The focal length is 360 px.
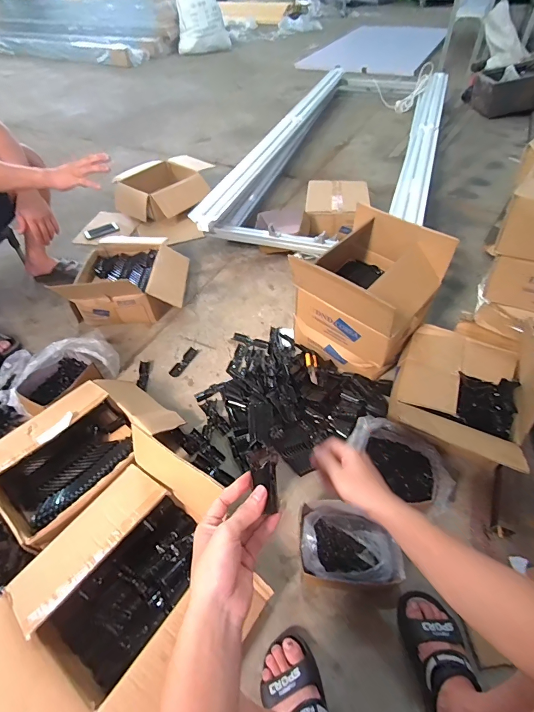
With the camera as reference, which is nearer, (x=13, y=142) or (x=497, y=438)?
(x=497, y=438)

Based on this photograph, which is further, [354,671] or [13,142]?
[13,142]

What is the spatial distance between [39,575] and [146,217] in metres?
1.527

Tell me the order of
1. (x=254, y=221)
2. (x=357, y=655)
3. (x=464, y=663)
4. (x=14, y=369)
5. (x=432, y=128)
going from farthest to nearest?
(x=432, y=128) > (x=254, y=221) > (x=14, y=369) > (x=357, y=655) > (x=464, y=663)

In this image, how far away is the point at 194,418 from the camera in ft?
3.454

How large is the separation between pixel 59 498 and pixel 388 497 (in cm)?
77.9

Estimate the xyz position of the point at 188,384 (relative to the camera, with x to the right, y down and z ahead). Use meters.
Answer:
(-0.248, 0.089, 1.146)

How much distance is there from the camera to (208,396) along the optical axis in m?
1.094

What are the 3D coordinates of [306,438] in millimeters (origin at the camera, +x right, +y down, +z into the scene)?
(103, 217, 957)

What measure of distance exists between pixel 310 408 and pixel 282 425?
0.096 metres

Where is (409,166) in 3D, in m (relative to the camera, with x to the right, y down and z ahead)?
(0.628, -0.838, 1.607)

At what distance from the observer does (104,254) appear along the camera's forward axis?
4.808 feet

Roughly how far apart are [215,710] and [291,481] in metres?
0.627

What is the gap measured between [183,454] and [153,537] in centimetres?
21.7

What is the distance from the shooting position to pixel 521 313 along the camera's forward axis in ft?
3.003

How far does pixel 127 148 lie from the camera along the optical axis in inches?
92.48

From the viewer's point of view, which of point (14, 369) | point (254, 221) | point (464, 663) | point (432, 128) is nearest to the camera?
point (464, 663)

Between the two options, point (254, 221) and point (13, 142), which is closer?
point (13, 142)

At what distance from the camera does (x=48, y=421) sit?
0.899m

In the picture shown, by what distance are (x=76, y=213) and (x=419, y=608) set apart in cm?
218.4

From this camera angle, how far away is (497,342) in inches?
40.44

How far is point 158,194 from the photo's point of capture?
67.95 inches

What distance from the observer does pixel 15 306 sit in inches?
55.09
